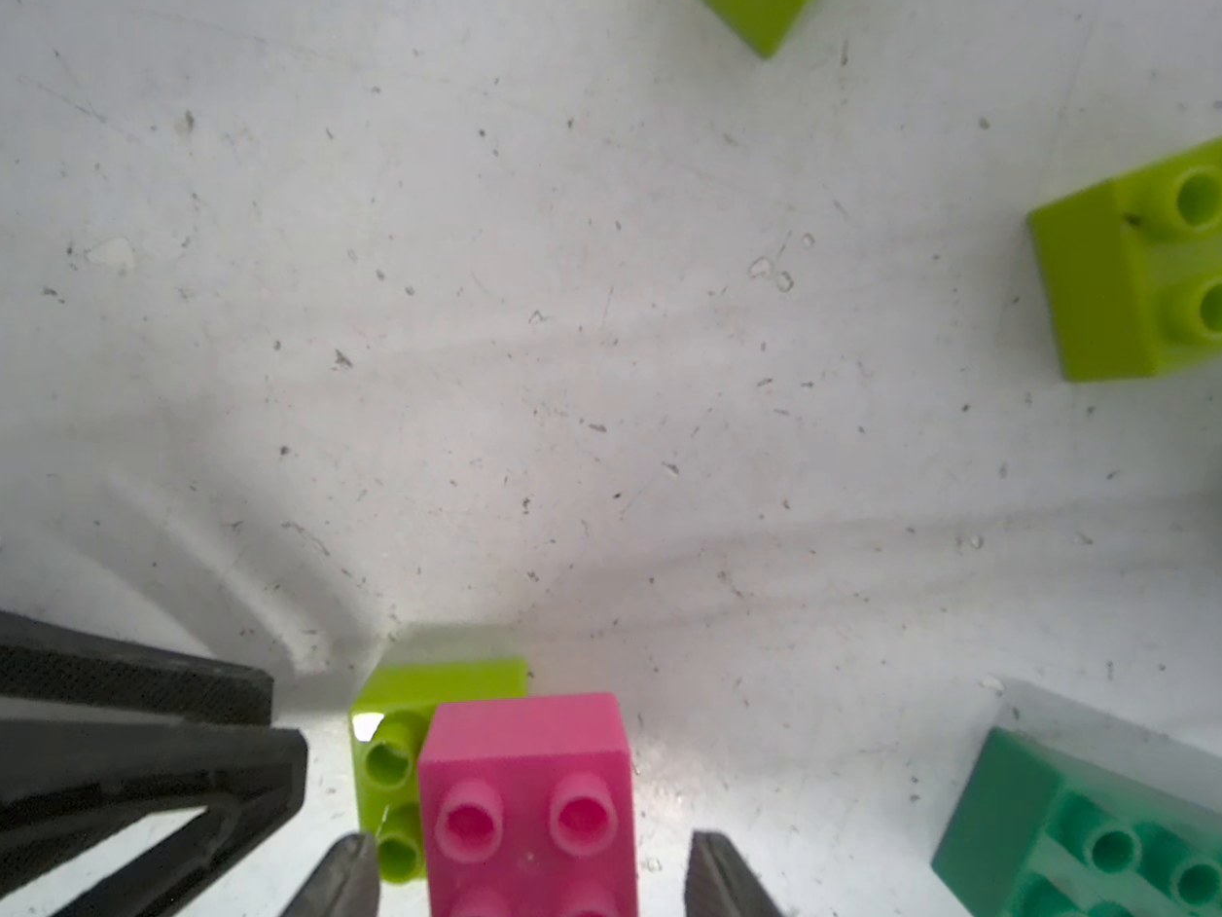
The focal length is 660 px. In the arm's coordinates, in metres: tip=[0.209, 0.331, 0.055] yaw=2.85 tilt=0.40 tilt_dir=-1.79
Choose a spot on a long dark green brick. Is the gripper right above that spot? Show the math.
Long dark green brick: at (1162, 892)
Where the gripper would land: (543, 868)
Error right in the image ≈ 0.105 m
Error up in the image ≈ -0.013 m
Image right, in the arm's axes = (cos(yaw), sin(yaw)) = (cos(2.85), sin(2.85)) = (-0.958, 0.287)
Image up, in the arm's axes = (-sin(yaw), cos(yaw)) = (-0.287, -0.958)
Move = error right × image right + error up × image up = 0.105 × (-0.958, 0.287) + (-0.013) × (-0.287, -0.958) = (-0.097, 0.043) m
New position = tip + move = (0.209, 0.331) + (-0.097, 0.043) = (0.112, 0.374) m
Distance to move = √((-0.097)² + 0.043²) = 0.106 m
Lined up (within 0.02 m)? 0.106 ≥ 0.02, so no
